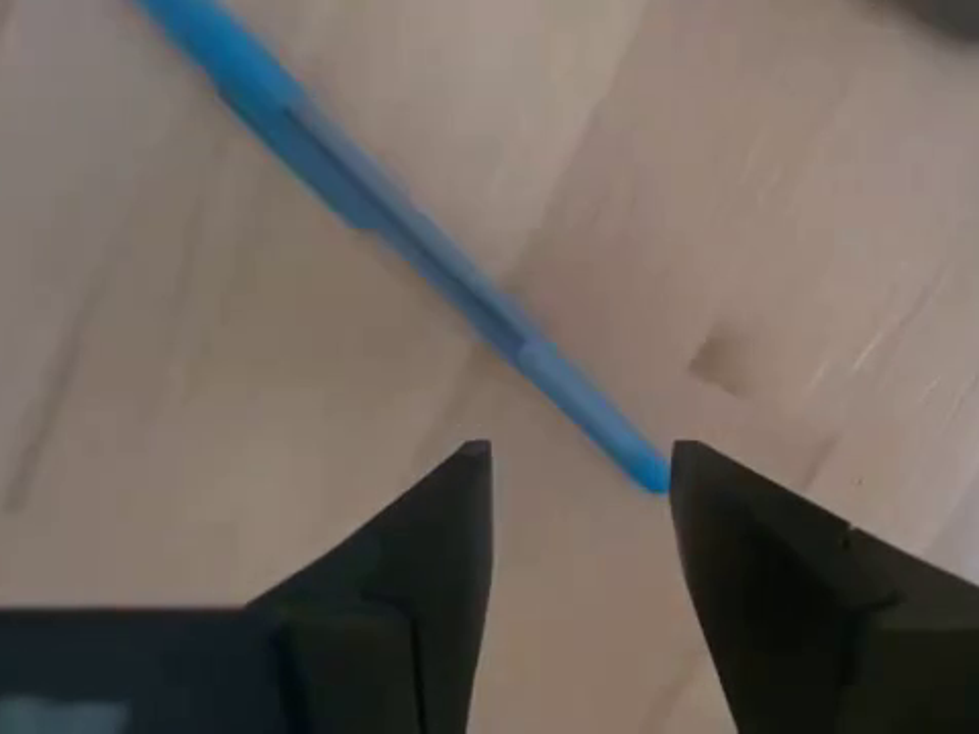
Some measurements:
- Sideways move to line up with the blue pen at pixel (266, 94), please.
1: 51mm to the left
2: 51mm to the right
- 1
- find the forward offset of the blue pen at pixel (266, 94) from the fingertips along the gripper's axis
1: 23mm
2: 95mm
3: 191mm
4: 47mm
- 1
- According to the camera on the gripper, do we move up or down to point at the blue pen at pixel (266, 94)?
1: up
2: down
- 1
